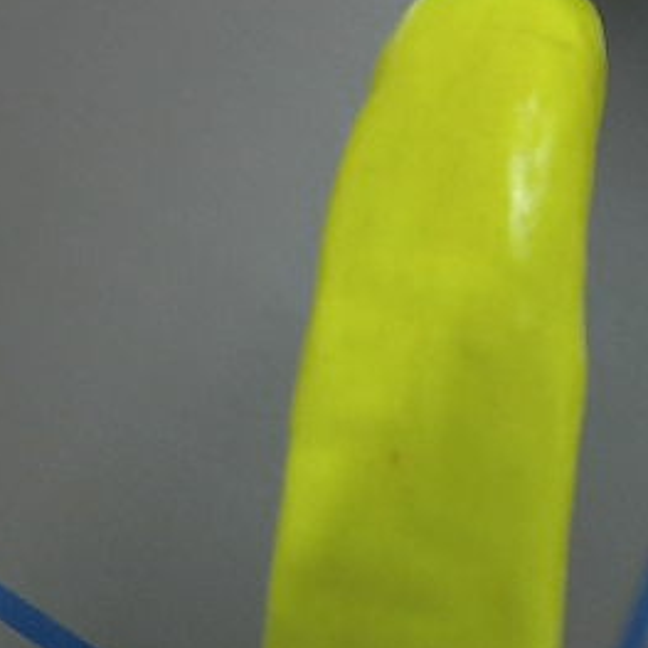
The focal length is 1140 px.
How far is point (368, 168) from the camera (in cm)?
14.6
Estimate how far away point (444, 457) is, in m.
0.13
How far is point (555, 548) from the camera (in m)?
0.13
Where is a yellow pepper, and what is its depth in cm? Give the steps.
Location: (412, 631)
Endpoints: (303, 365), (582, 392)
Size in pixels = √((582 - 303)² + (392 - 365)²) = 280 px
Real size ≈ 3.3 cm
Depth = focal length · real size / size in pixels = 1140 · 3.3 / 280 = 13.4 cm
